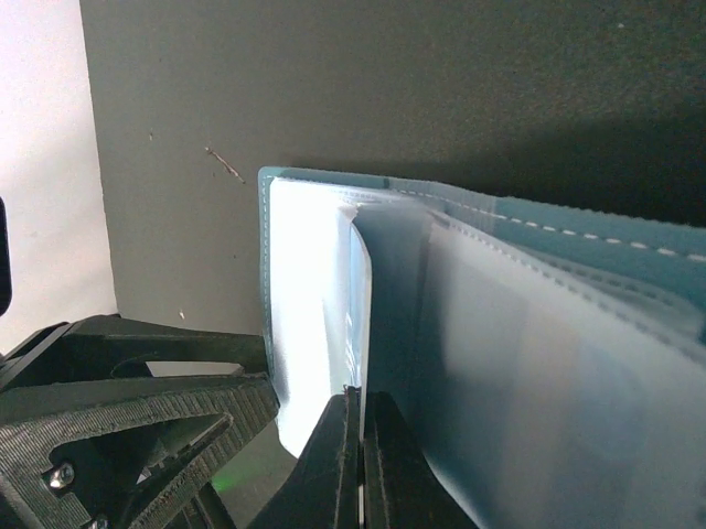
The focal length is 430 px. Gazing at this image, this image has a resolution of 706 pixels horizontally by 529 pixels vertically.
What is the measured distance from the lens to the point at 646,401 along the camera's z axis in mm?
55

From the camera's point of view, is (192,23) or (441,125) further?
(192,23)

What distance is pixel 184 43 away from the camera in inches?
7.95

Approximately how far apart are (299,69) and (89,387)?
4.50 inches

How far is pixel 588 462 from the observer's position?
62mm

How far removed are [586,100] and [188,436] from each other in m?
0.15

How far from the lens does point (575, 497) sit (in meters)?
0.07

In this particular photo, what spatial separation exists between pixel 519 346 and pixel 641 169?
1.31 inches

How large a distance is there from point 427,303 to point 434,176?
28mm

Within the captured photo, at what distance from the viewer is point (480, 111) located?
0.08m

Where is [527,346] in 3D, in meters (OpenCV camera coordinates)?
(0.030, 0.013, 0.072)

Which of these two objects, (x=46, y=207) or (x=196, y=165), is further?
(x=46, y=207)

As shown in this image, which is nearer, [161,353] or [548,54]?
[548,54]

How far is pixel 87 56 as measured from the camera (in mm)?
397

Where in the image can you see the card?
(361,298)

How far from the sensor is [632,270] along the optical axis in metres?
0.06

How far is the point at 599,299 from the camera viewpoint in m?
0.06

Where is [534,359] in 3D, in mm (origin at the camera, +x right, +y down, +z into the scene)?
(31, 15, 71)
